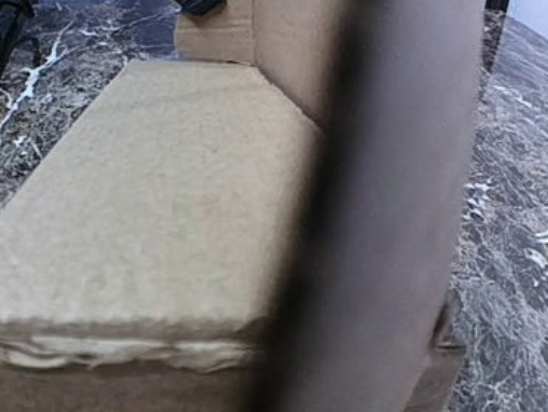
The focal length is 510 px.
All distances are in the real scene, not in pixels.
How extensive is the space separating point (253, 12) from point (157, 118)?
0.11 metres

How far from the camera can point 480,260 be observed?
0.27m

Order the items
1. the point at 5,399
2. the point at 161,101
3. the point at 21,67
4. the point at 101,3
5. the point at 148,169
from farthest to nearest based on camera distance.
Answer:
the point at 101,3 → the point at 21,67 → the point at 161,101 → the point at 148,169 → the point at 5,399

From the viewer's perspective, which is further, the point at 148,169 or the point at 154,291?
the point at 148,169

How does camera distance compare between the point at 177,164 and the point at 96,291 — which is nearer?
the point at 96,291

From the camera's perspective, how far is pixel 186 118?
10.0 centimetres

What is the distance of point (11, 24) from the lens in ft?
1.52

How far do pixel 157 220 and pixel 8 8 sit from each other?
0.58 metres

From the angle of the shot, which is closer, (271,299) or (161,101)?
(271,299)

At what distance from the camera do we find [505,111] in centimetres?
42.5

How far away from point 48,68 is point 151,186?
0.39 metres

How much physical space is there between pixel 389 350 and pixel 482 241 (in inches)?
10.09

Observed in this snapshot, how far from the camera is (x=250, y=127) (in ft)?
0.31

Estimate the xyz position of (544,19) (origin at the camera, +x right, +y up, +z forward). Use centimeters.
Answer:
(43.7, 28.8, 69.4)

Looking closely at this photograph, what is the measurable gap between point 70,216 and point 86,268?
12mm

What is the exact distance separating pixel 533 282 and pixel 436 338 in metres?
0.25

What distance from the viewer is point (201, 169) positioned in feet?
0.24

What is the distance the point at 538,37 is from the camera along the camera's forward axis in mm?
656

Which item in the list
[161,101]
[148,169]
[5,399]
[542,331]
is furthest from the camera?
[542,331]

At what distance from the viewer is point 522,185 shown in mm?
333

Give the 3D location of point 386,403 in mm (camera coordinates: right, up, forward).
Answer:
(12, -21, 50)

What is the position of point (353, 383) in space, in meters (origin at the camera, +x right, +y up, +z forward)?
(0.008, -0.018, 0.049)

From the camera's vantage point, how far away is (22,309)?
0.133ft
